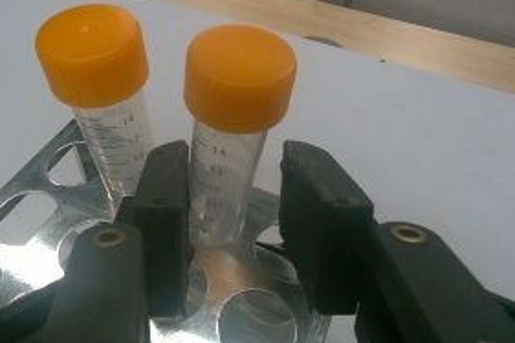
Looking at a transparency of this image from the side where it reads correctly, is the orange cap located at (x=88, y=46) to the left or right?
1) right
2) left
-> 2
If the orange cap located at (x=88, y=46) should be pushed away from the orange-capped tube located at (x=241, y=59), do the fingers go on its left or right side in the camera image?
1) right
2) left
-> 1
